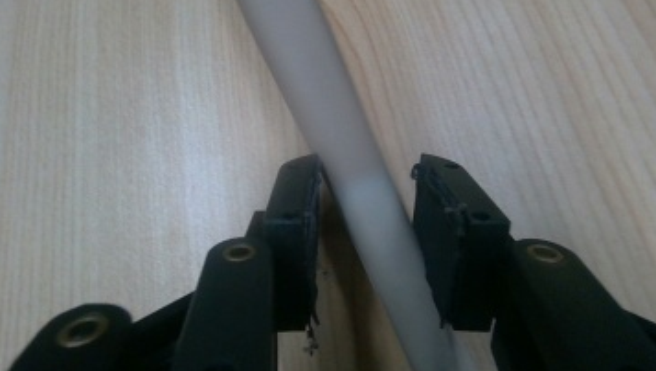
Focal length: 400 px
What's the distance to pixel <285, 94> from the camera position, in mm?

113

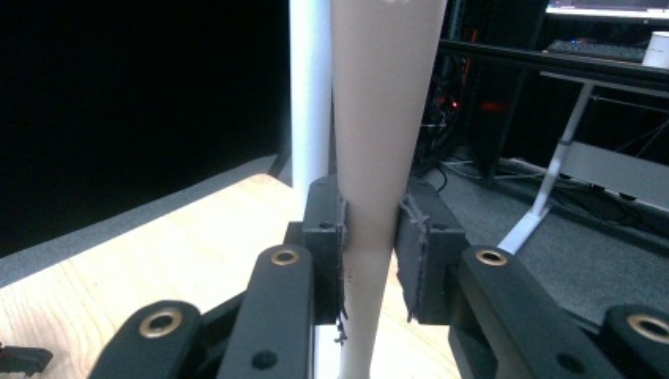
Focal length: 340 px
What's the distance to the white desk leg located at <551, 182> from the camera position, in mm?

1376

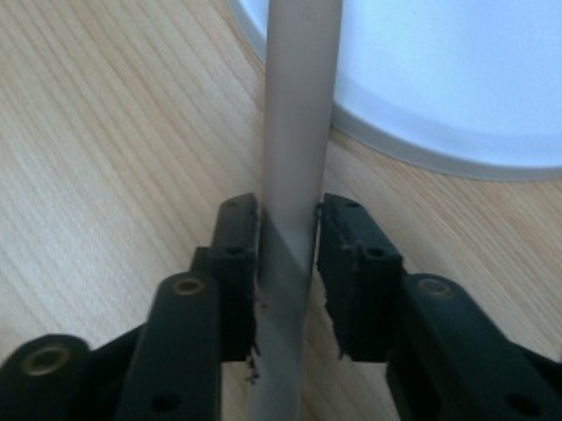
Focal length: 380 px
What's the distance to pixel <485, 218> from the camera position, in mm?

137

